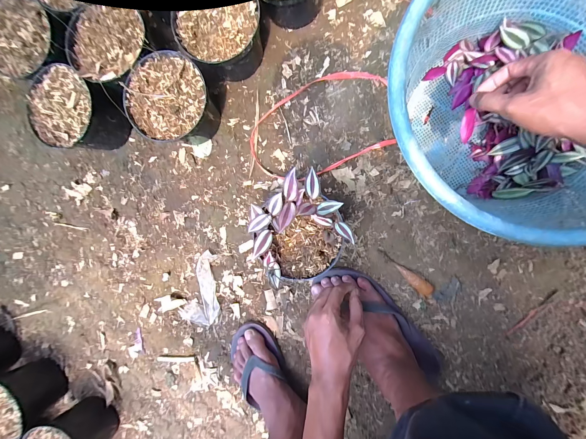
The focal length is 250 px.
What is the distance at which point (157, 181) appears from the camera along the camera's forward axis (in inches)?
21.54

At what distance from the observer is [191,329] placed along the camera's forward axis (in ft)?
1.862

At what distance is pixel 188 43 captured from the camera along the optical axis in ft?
1.390

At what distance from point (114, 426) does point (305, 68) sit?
0.928 meters

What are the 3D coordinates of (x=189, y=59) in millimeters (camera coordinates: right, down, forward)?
(-172, -267, 419)

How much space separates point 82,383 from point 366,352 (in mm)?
686

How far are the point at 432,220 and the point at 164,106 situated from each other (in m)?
0.523

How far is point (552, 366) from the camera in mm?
445

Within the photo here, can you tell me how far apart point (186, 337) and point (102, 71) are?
542 millimetres

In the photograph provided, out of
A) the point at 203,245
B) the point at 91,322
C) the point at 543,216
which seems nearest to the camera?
the point at 543,216

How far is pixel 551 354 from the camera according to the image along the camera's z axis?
1.472ft

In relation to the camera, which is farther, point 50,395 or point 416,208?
point 50,395

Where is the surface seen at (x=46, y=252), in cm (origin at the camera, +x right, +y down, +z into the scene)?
(-58.7, 7.9, 59.7)

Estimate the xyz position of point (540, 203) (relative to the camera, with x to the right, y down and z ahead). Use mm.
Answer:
(365, -23, 370)

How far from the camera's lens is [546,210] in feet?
1.147

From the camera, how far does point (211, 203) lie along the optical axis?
0.538 m

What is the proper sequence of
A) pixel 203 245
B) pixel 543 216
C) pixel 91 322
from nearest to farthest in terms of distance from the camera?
1. pixel 543 216
2. pixel 203 245
3. pixel 91 322

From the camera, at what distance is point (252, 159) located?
20.30 inches

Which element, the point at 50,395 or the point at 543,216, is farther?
the point at 50,395

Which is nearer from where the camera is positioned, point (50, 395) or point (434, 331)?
point (434, 331)

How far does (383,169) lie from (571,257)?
0.355 metres

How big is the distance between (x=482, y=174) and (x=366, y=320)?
32.9cm

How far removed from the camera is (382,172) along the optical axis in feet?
1.574
